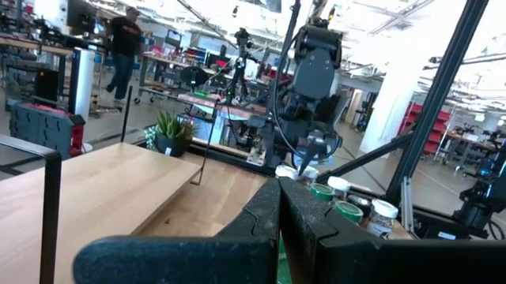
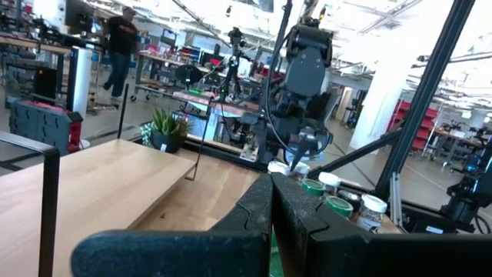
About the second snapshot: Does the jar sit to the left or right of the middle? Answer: Right.
